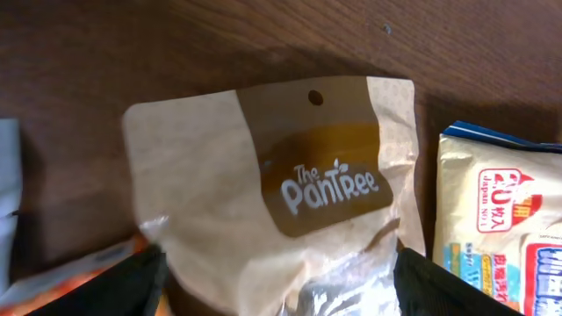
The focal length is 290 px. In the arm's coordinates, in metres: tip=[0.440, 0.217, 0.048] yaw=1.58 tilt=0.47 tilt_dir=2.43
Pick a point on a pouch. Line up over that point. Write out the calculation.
Pouch: at (264, 176)
Spot straight below the gripper: (265, 244)
Error right in the picture ≈ 0.002 m
Error up in the picture ≈ 0.026 m
Picture right, in the arm's axes = (cos(yaw), sin(yaw)) = (cos(1.58), sin(1.58)) = (-0.009, 1.000)
Picture up, in the arm's axes = (-sin(yaw), cos(yaw)) = (-1.000, -0.009)
Move = error right * picture right + error up * picture up = 0.002 * (-0.009, 1.000) + 0.026 * (-1.000, -0.009) = (-0.026, 0.002) m
Goal = tip + move = (0.440, 0.217) + (-0.026, 0.002) = (0.414, 0.219) m
Distance to move = sqrt((-0.026)^2 + 0.002^2) = 0.026 m
Lined up to begin with (within 0.02 m)? 0.026 >= 0.02, so no
